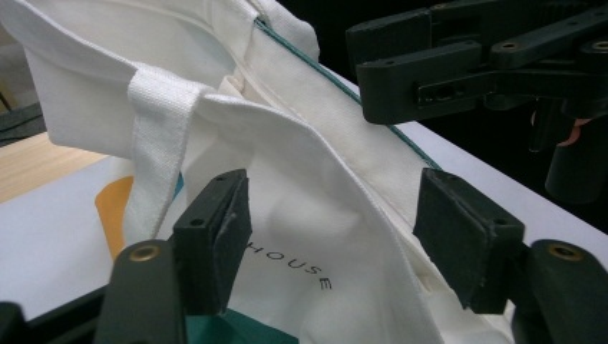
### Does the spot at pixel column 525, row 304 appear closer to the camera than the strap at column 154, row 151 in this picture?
yep

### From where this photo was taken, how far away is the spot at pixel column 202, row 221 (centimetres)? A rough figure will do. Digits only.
7

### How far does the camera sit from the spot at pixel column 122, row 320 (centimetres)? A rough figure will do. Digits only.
5

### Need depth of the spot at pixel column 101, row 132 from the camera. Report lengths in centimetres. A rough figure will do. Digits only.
19

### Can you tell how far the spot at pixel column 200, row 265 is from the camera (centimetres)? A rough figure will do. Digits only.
7

